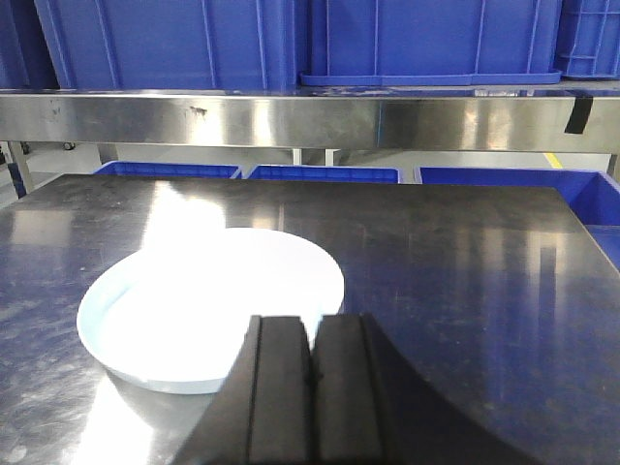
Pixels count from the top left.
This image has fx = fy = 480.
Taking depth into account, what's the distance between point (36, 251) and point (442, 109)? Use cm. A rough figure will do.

43 centimetres

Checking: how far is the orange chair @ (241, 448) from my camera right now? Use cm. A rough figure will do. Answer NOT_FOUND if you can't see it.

NOT_FOUND

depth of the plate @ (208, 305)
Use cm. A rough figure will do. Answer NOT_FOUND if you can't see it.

37 centimetres

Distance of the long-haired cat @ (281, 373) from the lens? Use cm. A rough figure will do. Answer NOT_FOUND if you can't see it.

NOT_FOUND

